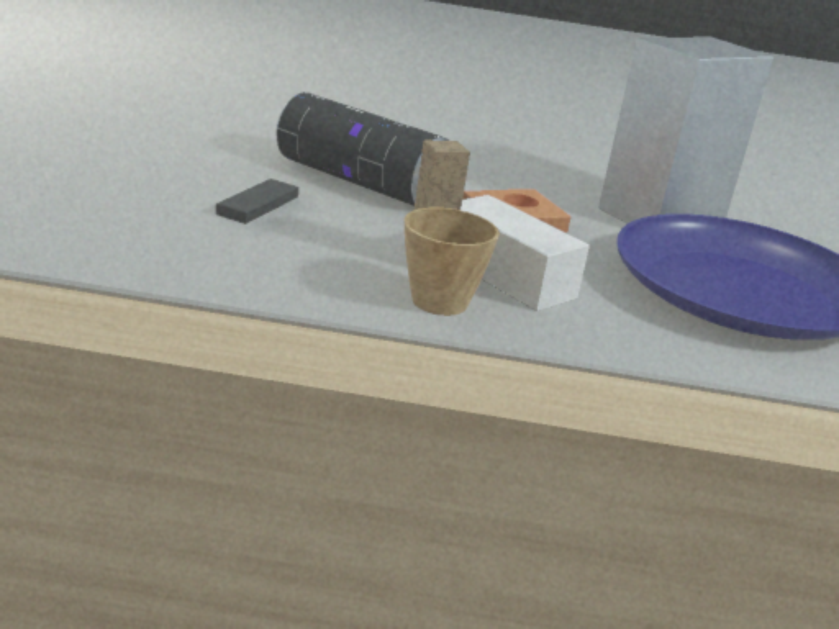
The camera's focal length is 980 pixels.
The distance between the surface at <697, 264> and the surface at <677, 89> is 12.2 cm.
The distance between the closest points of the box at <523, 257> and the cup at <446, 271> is 2.0 cm.
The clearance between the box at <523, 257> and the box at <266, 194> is 12.0 cm.
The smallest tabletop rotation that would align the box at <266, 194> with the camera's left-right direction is 65°.
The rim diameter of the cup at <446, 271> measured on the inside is 5.1 cm.
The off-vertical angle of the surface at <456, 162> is 0°.
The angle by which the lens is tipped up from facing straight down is 63°.
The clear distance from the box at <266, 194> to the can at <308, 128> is 3.9 cm.
